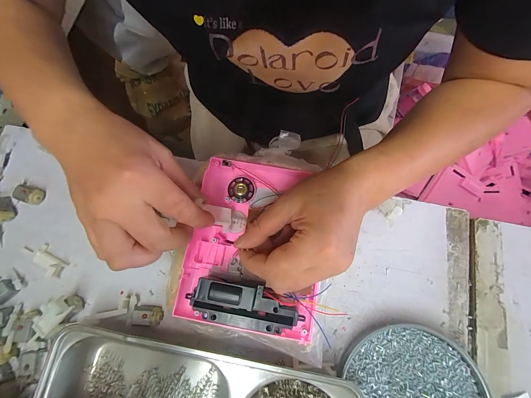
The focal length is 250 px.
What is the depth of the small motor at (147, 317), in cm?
26.1
